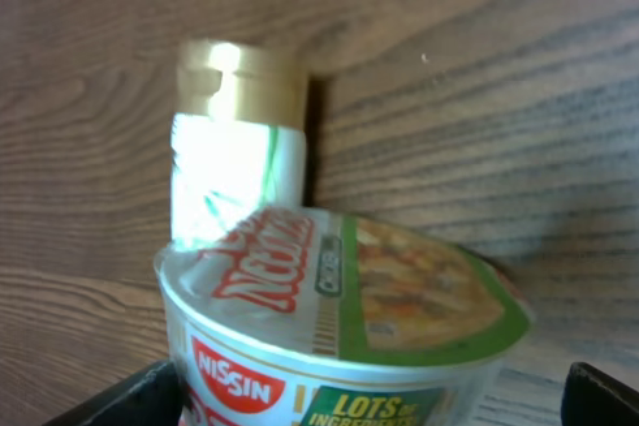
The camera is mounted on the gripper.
For the fingertips to be even with the lid @ (242, 82), the arm must advance 84 mm.
In its own frame, the gripper should go toward the lid @ (242, 82) by 46 mm to the left and 57 mm up.
